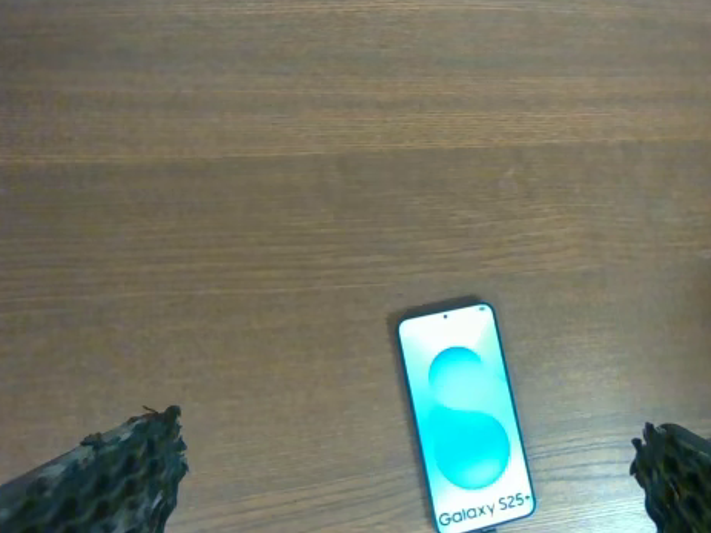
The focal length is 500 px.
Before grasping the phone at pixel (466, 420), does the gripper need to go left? no
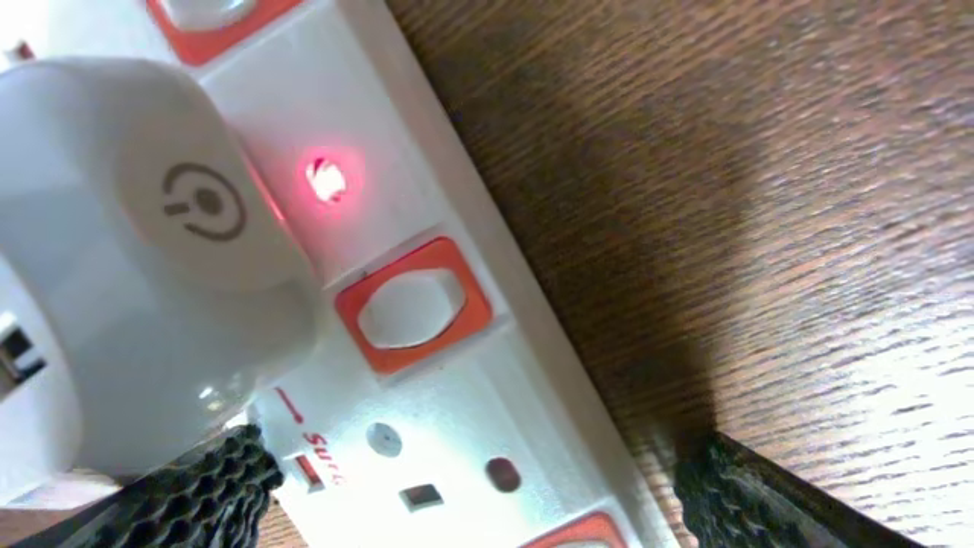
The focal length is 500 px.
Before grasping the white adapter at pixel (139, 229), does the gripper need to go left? yes
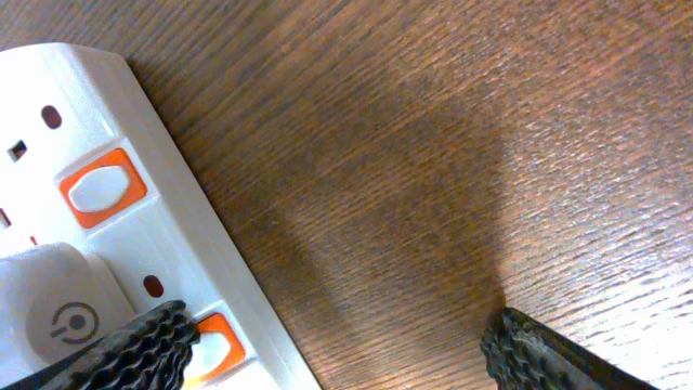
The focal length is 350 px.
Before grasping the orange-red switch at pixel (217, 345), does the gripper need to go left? yes
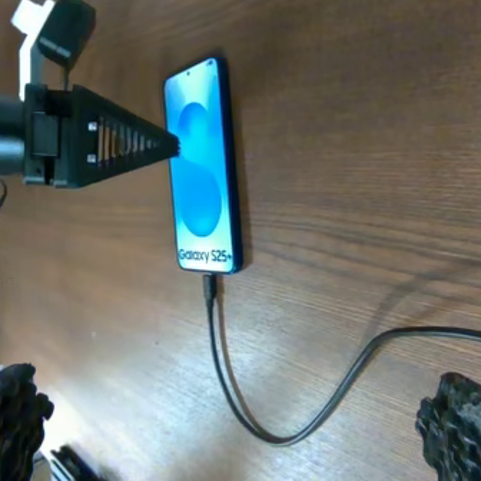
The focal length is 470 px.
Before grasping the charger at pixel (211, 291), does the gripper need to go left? yes
